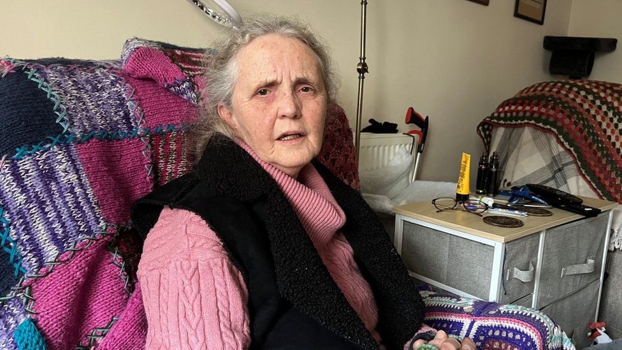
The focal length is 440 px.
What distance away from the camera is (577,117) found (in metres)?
2.03

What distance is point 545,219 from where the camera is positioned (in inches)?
53.6

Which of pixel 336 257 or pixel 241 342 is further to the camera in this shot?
pixel 336 257

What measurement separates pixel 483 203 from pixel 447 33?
1.17 m

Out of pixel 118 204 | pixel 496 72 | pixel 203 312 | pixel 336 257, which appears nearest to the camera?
pixel 203 312

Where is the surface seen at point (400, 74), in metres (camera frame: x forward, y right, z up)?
(2.14, 0.44, 0.49)

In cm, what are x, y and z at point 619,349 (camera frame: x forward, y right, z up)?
(132, 93, -52)

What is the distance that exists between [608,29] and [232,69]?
10.4 ft

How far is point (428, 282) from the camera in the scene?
4.57 feet

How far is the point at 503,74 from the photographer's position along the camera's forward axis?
2.77 m

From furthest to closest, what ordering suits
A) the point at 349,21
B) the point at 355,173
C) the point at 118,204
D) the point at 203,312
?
the point at 349,21
the point at 355,173
the point at 118,204
the point at 203,312

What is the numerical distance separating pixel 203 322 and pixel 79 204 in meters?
0.29

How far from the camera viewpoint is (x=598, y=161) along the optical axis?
196 cm

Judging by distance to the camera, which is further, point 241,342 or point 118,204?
point 118,204

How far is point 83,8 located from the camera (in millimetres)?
1202

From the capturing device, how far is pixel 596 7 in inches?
120

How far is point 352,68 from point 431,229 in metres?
0.85

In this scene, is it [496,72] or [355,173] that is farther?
[496,72]

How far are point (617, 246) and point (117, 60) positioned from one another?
6.06 ft

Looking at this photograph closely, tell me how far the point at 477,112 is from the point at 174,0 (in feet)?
6.33

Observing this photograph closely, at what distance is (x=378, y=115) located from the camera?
2076 millimetres

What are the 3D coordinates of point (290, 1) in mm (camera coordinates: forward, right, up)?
(1642, -75, 647)

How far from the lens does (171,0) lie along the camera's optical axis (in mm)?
1362
